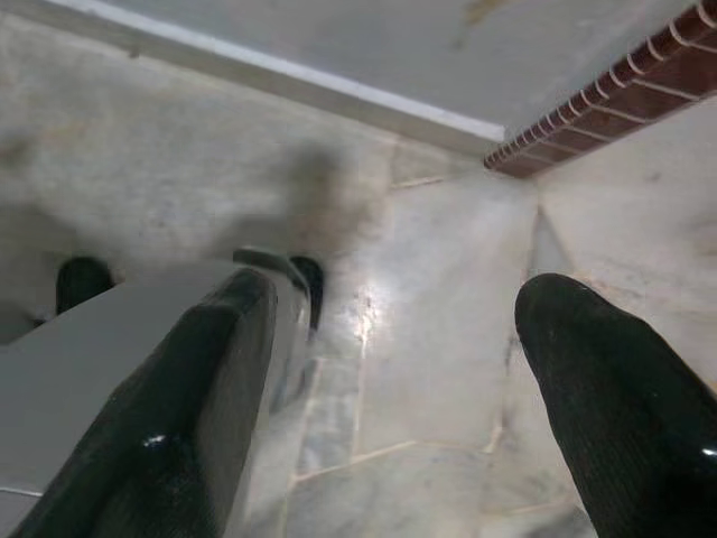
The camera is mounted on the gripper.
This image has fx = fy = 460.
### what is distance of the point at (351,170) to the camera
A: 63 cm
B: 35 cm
A

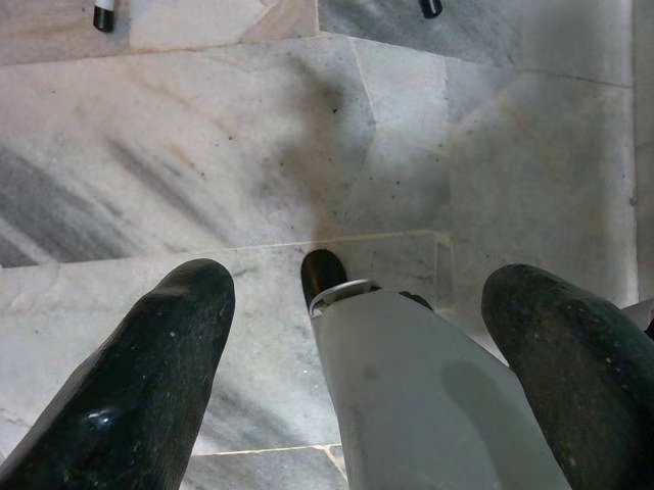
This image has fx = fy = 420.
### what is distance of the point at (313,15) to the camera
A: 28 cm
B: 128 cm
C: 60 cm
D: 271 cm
C

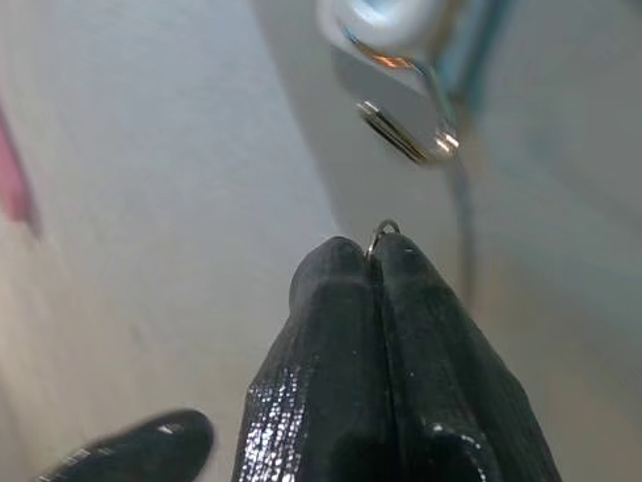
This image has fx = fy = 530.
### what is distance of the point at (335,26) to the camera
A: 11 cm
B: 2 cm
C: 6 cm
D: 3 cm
A

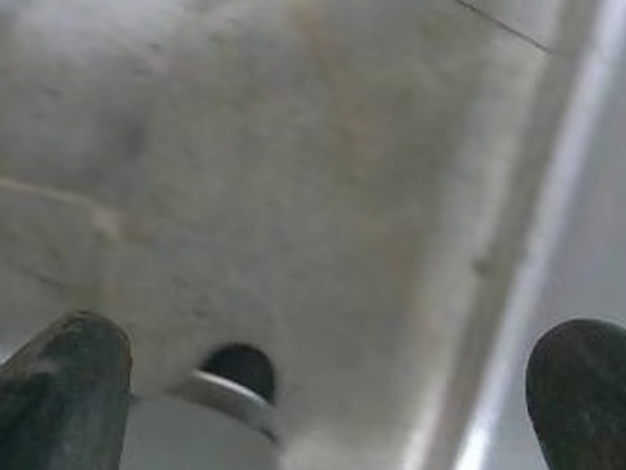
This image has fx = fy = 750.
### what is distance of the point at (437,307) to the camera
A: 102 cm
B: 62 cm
B

